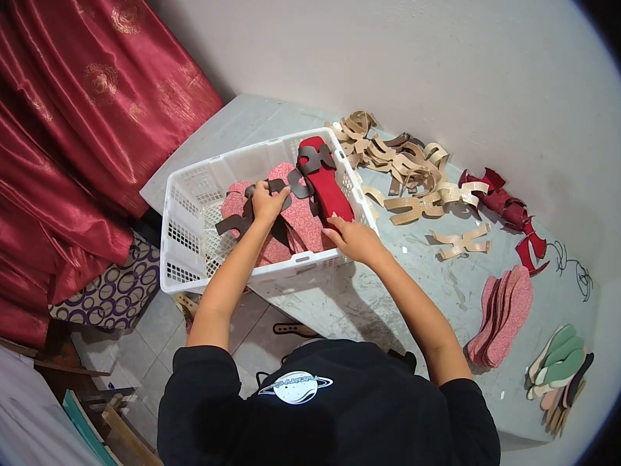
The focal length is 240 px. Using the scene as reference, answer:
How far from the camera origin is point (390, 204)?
65.3cm

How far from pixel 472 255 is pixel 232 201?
659 mm

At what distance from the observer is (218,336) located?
0.970 ft

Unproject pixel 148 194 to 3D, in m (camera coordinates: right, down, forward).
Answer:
(-0.623, -0.151, 0.766)

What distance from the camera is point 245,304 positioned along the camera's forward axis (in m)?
1.339

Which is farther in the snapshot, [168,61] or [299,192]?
[168,61]

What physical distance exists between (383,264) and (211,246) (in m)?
0.486

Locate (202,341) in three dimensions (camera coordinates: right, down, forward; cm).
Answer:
(-14.1, 14.6, 27.2)

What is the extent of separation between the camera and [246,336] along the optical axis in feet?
4.039

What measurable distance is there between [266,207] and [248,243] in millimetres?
90

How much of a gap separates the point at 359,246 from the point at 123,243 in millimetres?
989

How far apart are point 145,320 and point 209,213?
121.0 centimetres

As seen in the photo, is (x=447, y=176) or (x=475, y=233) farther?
(x=447, y=176)

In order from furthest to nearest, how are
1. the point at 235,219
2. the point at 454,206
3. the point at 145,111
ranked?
the point at 145,111 → the point at 454,206 → the point at 235,219

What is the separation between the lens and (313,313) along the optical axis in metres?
0.555

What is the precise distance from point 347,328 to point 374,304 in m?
0.089

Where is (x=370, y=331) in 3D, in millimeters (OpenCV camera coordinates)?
(147, 233, 528)

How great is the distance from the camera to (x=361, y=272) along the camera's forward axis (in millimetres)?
593

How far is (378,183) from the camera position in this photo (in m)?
0.701

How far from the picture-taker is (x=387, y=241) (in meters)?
0.623

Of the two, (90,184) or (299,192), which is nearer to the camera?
(299,192)

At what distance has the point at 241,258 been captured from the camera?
0.395m

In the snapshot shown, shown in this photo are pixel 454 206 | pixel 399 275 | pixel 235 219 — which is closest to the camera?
pixel 399 275
